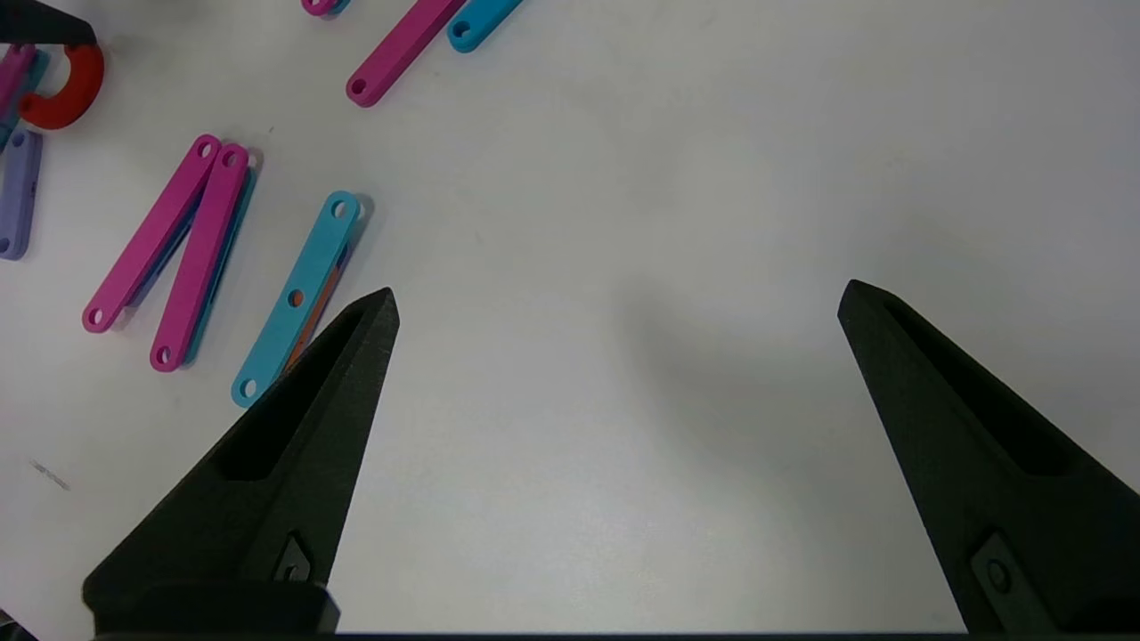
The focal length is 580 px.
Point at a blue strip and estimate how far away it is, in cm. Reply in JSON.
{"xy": [326, 243], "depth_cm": 29.0}
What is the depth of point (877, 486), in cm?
21.8
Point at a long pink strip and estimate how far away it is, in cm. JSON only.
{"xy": [227, 174], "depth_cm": 31.4}
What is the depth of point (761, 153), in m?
0.255
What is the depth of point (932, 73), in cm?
24.3
